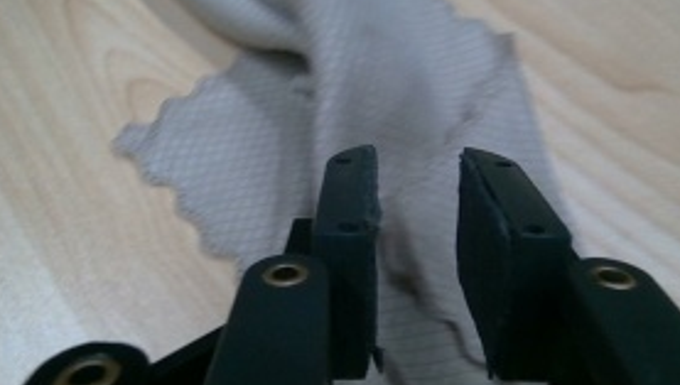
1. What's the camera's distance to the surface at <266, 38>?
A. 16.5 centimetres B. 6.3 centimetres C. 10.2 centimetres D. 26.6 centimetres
A.
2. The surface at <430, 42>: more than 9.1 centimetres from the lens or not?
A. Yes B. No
A.
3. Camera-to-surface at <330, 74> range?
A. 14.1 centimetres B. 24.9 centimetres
A.
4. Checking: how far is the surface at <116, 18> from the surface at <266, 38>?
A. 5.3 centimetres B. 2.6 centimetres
A.
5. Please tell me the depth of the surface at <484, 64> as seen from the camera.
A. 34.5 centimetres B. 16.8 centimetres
B.
